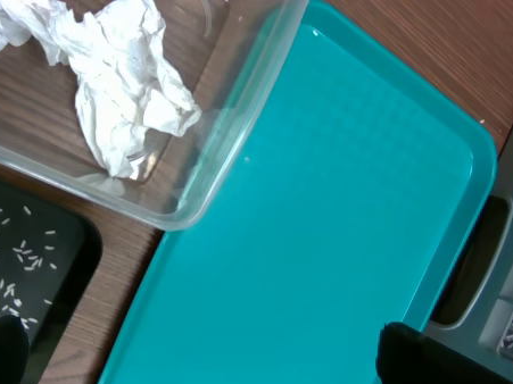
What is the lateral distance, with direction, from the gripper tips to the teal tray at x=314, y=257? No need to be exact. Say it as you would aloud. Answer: right by ten centimetres
